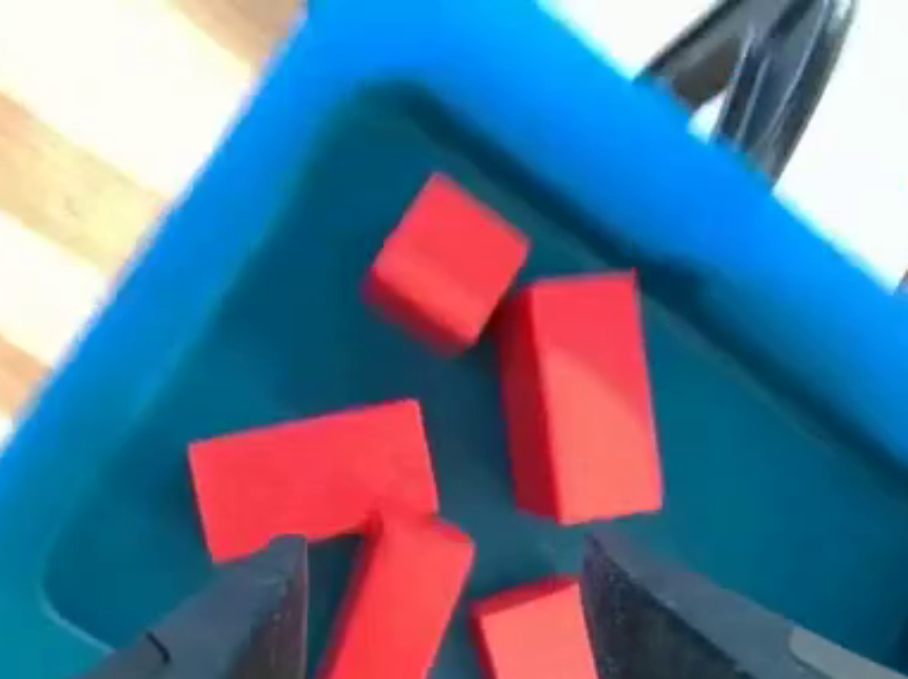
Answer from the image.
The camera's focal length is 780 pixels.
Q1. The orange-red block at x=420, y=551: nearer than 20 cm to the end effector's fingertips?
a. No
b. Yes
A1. b

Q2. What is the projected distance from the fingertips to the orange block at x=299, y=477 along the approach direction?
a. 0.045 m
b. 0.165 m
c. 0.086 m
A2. c

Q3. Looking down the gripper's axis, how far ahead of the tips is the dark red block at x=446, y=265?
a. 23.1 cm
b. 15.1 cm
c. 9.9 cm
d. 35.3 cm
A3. c

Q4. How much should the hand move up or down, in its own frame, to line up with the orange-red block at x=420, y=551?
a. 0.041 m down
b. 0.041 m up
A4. a

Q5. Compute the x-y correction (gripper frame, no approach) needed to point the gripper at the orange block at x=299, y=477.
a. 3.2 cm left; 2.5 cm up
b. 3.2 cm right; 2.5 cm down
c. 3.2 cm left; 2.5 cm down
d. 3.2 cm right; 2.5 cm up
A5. c

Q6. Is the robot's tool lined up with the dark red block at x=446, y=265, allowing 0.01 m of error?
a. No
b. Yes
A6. a

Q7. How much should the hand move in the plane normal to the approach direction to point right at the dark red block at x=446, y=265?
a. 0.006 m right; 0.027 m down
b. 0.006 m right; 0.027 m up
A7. b

